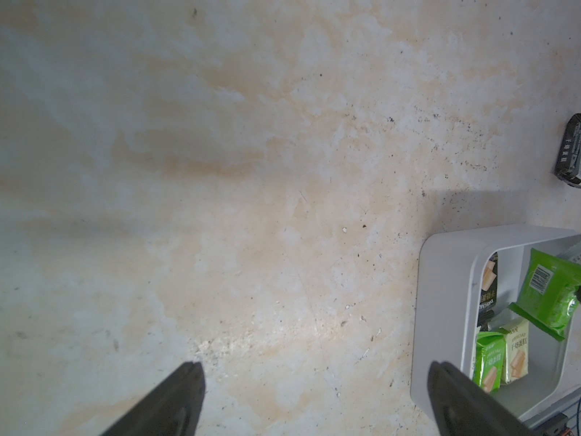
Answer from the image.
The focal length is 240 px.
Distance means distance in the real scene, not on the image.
Operator: Tell me the distance between the point at <302, 55> and the point at <275, 399>.
Robot: They're about 244 millimetres apart.
Operator: camera to the point at <293, 403> distance pls
Robot: 202 millimetres, roughly.
Operator: Say the depth of the point at <324, 169>.
Robot: About 185 millimetres from the camera.
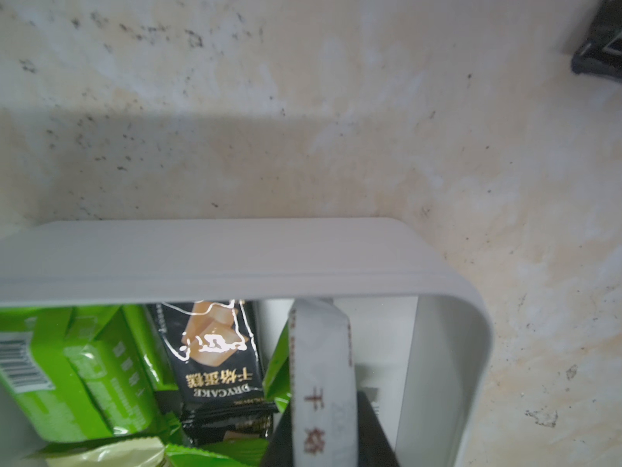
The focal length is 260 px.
Operator: Tell me the distance between the point at <449, 142> and the point at <200, 107>.
Robot: They're about 102 millimetres apart.
Operator: camera to the point at <432, 207> distance pls
Robot: 118 millimetres, roughly.
Operator: Say the depth of the point at <64, 317>.
Robot: About 106 millimetres from the camera.
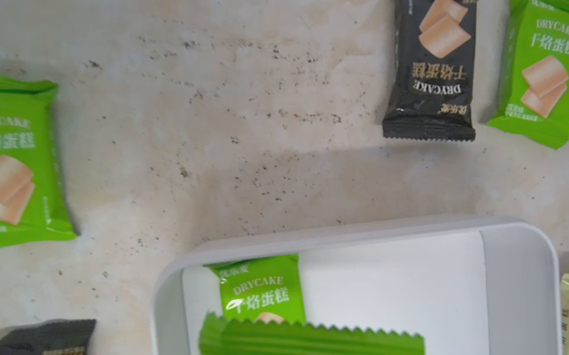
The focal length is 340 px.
Operator: Tell me the distance between the point at <88, 338> and the point at <451, 88>.
Robot: They're about 315 millimetres apart.
Operator: camera to the point at <451, 88> distance pls
Robot: 268 millimetres, roughly.
Operator: Say the depth of the point at <558, 174>.
Robot: About 286 millimetres from the camera.
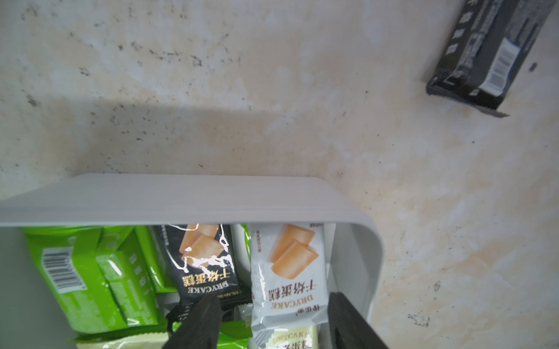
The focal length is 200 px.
Operator: Tell me the distance between the point at <408, 205> and the point at <476, 68>.
Robot: They're about 88 millimetres apart.
Operator: camera to the point at <476, 68> distance pls
Robot: 113 millimetres, roughly.
Operator: Say the depth of the point at <237, 266>.
Robot: About 145 millimetres from the camera.
